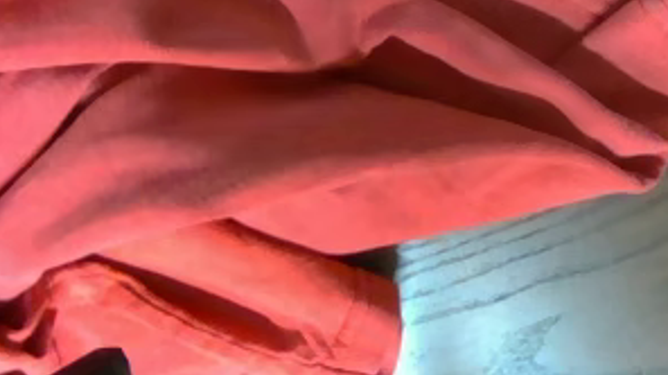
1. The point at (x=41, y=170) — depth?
about 23 centimeters
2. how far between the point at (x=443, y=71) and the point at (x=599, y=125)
about 6 centimeters
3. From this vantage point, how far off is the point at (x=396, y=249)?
about 29 centimeters
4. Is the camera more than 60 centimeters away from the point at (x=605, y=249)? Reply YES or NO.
NO
